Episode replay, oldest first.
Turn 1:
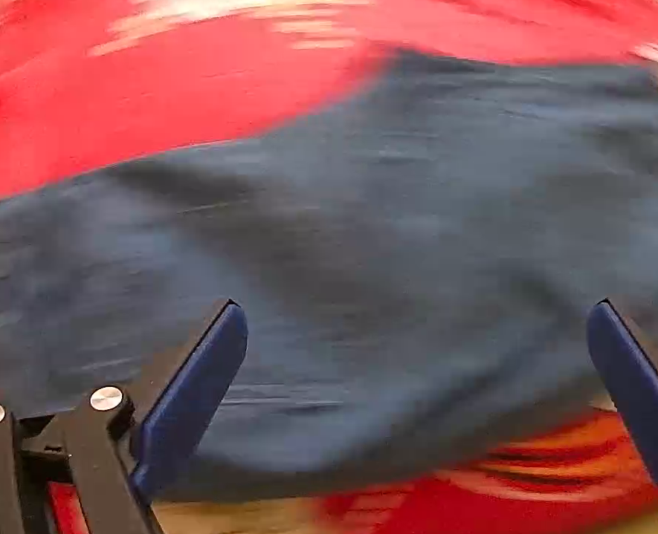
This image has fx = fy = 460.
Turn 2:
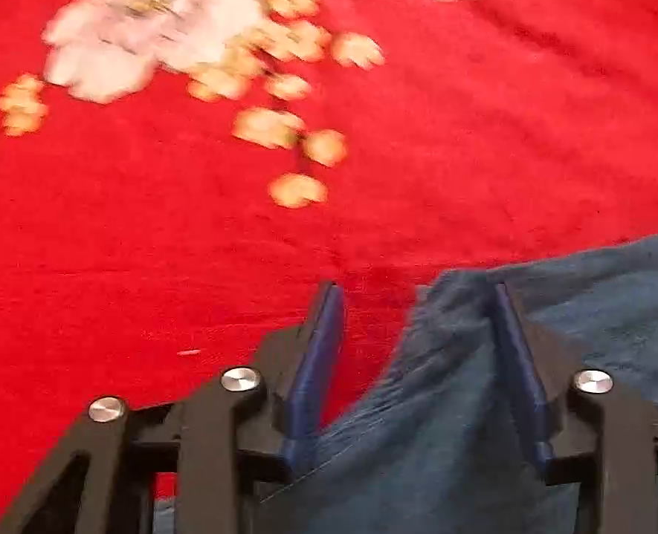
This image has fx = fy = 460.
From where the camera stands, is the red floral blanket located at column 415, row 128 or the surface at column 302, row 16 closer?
The red floral blanket located at column 415, row 128
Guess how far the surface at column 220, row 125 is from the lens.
17.4 centimetres
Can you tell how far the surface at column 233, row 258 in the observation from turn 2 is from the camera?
14.8 centimetres
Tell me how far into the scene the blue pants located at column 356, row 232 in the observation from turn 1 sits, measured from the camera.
20.0 centimetres
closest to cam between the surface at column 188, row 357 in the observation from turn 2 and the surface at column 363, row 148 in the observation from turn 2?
The surface at column 188, row 357 in the observation from turn 2
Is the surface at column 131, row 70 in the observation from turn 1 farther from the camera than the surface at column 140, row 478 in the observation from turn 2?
Yes
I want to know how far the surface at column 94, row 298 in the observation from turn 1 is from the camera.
17.3 centimetres
